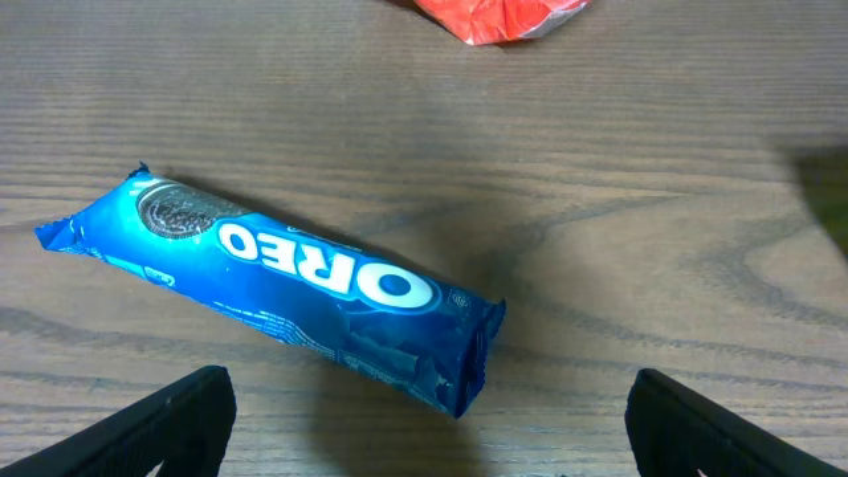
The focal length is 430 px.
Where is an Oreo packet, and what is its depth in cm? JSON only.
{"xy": [399, 325], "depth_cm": 15.8}
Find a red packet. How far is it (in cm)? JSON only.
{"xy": [484, 31], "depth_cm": 24.1}
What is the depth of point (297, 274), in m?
0.163
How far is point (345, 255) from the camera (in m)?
0.167
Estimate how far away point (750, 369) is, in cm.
18.7
